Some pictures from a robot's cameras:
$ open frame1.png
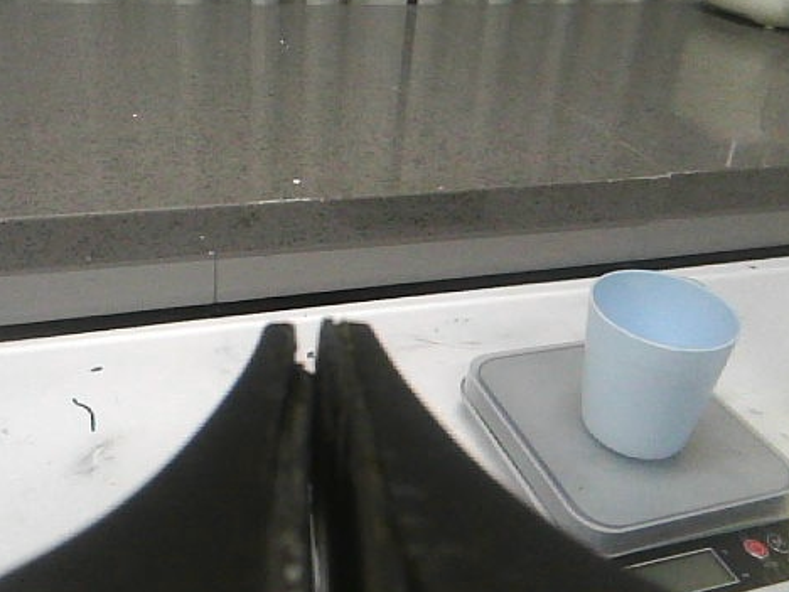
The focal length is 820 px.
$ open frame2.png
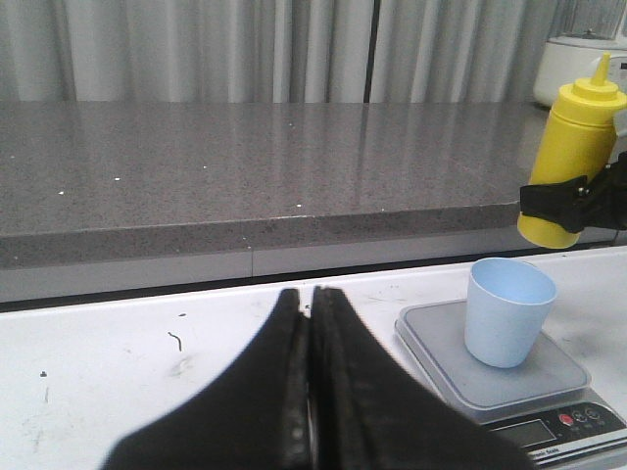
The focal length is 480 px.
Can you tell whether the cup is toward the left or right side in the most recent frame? Right
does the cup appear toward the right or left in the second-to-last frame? Right
